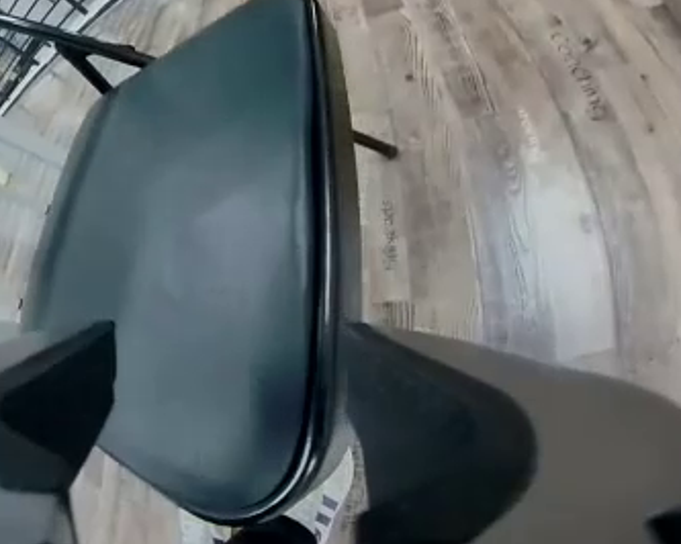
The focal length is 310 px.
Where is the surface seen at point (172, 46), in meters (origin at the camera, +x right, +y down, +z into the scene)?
(-0.648, -0.932, 0.914)

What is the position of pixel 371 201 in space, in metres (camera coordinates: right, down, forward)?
(0.057, -0.122, 0.561)

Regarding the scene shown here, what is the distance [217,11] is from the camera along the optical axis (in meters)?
0.85

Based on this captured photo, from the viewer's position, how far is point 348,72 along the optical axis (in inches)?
24.32

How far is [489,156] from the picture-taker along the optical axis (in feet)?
1.67

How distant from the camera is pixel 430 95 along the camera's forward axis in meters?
0.55

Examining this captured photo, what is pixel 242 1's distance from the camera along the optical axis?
0.81 m

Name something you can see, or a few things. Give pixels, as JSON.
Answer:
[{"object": "seat", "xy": [195, 277]}]

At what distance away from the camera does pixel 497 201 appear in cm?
49.7

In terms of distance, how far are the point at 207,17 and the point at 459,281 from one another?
1.26 m

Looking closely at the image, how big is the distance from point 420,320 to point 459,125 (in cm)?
33.2

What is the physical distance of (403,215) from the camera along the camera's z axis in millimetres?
539

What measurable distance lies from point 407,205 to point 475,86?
0.26 meters

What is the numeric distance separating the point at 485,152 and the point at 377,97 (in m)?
0.24

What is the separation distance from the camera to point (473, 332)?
0.48m
